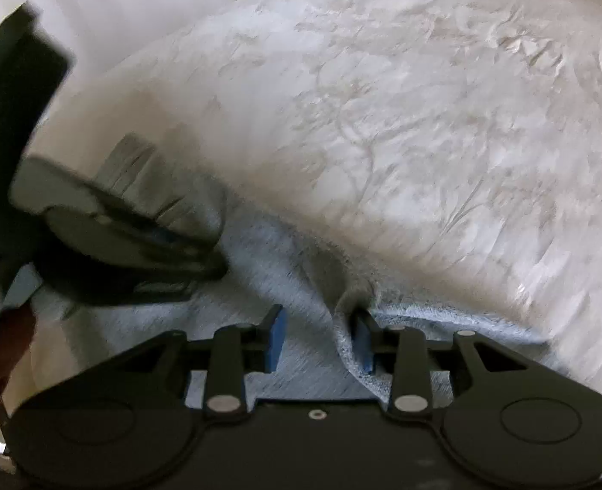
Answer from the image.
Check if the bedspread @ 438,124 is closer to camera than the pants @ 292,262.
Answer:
No.
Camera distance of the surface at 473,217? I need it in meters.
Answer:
0.194 meters.
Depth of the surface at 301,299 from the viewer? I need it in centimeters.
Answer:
17.3 centimeters.
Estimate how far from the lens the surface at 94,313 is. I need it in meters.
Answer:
0.217 meters.
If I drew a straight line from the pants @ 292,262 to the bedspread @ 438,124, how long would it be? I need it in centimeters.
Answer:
17.5 centimeters.
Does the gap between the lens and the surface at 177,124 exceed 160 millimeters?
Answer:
Yes.
